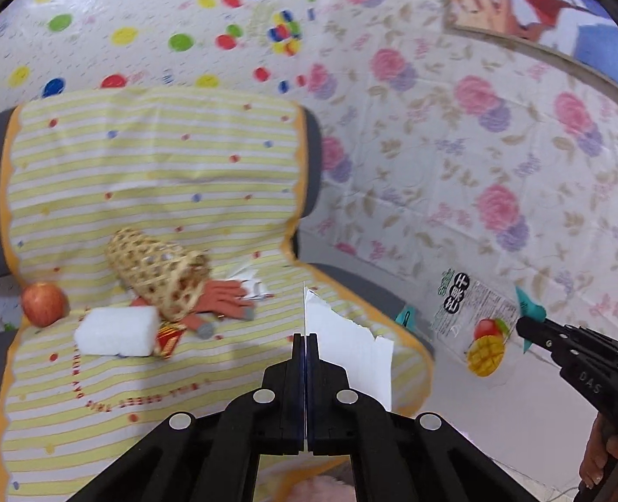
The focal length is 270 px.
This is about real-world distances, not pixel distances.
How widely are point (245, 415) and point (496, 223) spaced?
64.4 cm

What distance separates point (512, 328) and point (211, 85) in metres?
0.686

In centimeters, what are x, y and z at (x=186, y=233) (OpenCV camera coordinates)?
(-21.0, -3.3, 42.7)

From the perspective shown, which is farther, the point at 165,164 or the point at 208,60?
the point at 208,60

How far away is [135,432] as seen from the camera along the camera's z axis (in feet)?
0.523

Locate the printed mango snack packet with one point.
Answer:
(472, 317)

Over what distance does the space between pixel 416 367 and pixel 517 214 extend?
43.5 cm

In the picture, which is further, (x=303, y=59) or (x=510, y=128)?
(x=303, y=59)

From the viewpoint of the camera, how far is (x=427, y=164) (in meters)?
0.596

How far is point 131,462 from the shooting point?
39mm

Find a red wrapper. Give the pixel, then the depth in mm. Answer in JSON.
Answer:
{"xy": [170, 341], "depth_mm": 278}

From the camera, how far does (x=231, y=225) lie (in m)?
0.488

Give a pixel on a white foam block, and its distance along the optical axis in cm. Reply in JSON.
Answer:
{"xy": [118, 336], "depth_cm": 23.0}

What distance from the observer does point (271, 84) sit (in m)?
0.636

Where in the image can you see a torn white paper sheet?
(351, 358)

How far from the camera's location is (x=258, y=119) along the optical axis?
47.1cm

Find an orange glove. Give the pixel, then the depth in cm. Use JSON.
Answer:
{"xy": [218, 297], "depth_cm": 36.7}

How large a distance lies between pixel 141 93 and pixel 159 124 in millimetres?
77

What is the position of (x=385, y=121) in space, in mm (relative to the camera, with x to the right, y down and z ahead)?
(204, -350, 641)

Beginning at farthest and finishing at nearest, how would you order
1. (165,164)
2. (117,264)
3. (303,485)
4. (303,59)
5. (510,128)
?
(303,59)
(510,128)
(165,164)
(117,264)
(303,485)

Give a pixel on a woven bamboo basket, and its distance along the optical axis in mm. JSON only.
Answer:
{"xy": [157, 271], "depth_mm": 269}

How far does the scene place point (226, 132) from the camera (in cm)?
43.3

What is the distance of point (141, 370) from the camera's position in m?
0.227
